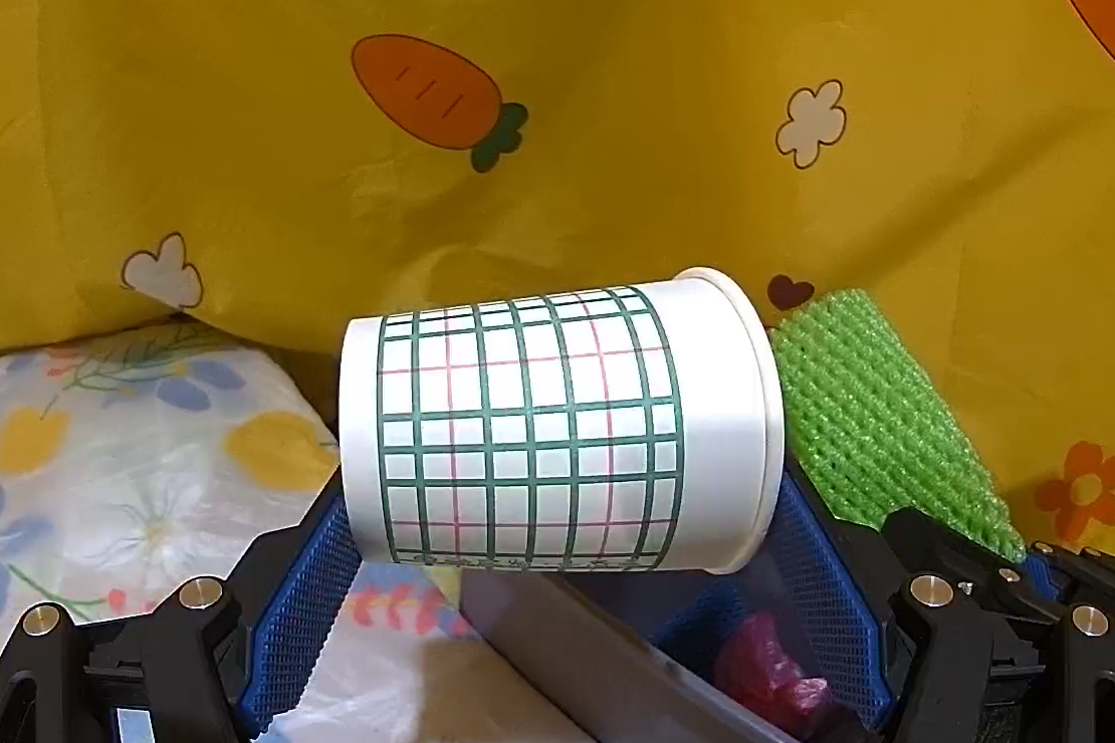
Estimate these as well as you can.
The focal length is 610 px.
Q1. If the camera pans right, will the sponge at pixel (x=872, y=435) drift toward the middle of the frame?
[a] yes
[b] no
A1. [a] yes

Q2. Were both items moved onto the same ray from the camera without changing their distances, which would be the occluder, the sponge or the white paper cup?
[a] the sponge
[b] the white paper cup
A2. [b] the white paper cup

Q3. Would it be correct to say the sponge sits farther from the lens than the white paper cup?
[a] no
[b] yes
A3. [b] yes

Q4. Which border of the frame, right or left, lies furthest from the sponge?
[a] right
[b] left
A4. [b] left

